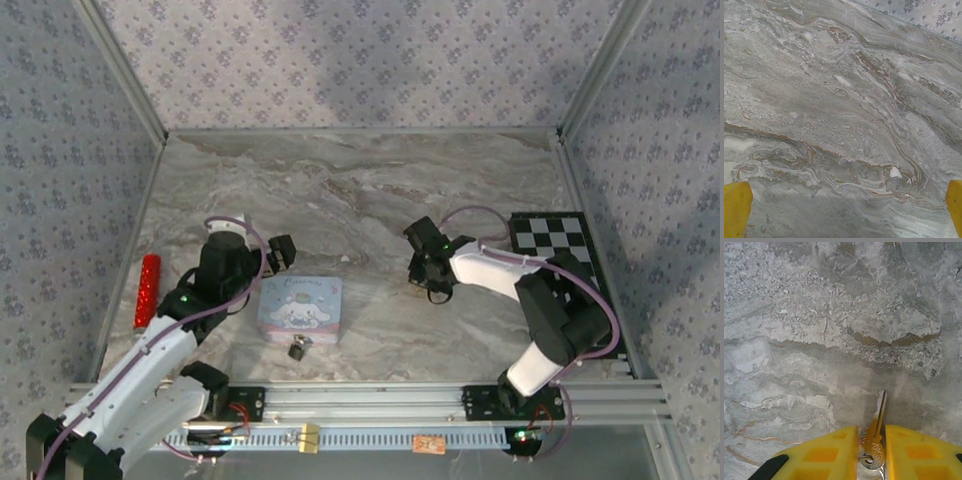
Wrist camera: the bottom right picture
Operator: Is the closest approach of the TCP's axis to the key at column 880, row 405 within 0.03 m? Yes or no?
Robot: Yes.
